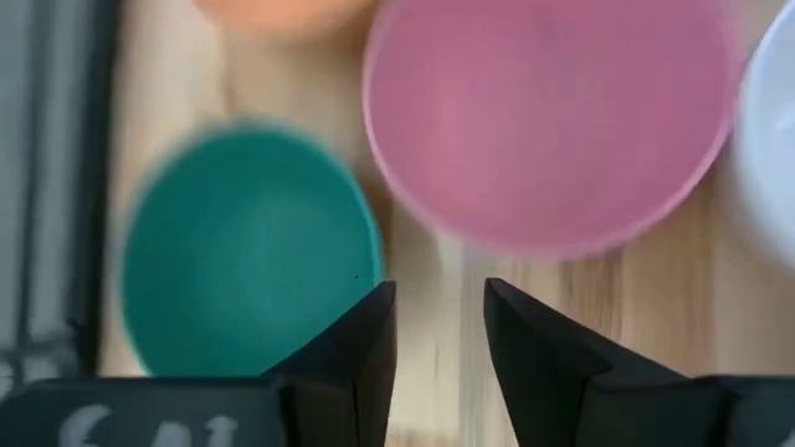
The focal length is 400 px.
**Question:** After turning this image 90 degrees to the right, is the turquoise bowl at x=252, y=260 in the bottom or top half?
**Answer:** top

**Question:** For someone behind the camera facing the same way, is the turquoise bowl at x=252, y=260 on their right-hand side?
**Answer:** no

**Question:** Suppose the image is mirrored so that its top and bottom trade places. Is the pink bowl at x=550, y=103 then on the left or right side?
**Answer:** right

